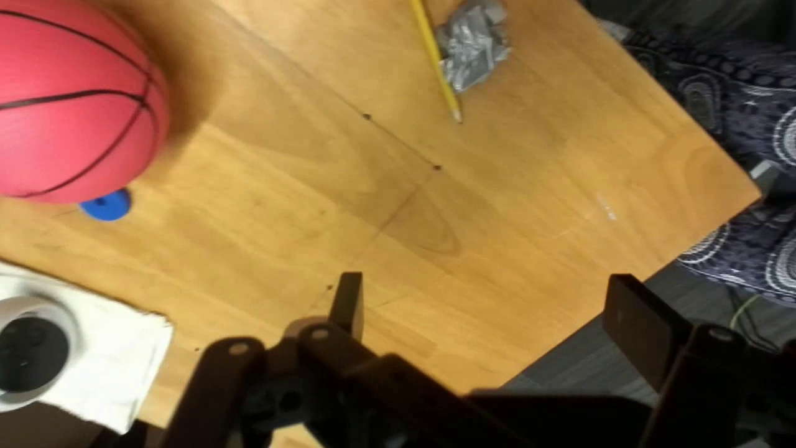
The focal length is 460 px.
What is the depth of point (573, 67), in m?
0.315
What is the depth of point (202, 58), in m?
0.313
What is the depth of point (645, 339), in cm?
13.6
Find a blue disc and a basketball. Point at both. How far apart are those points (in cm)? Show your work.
Blue disc: pixel (109, 207), depth ~ 36.6 cm
Basketball: pixel (84, 95), depth ~ 23.0 cm
Offset in the image plane ~ 9.0 cm
Depth offset = 36.6 - 23.0 = 13.6 cm
Straight-line distance = sqrt(offset in the image plane**2 + depth offset**2) = sqrt(9.0**2 + 13.6**2) = 16.3 cm
